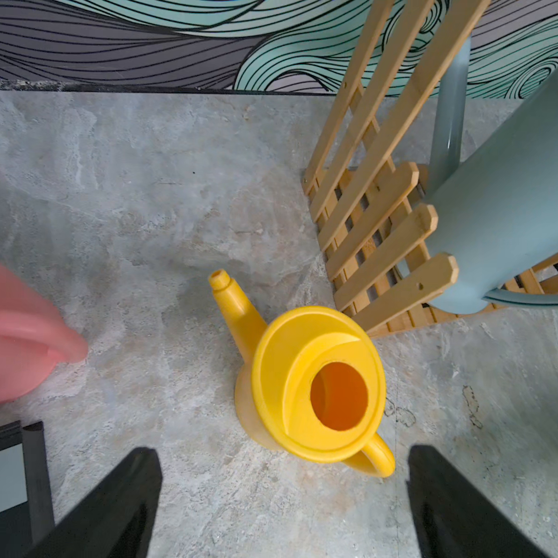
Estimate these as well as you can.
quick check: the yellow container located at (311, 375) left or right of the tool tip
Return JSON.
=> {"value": "right"}
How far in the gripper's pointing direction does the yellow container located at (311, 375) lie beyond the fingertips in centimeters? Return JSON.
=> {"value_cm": 8}
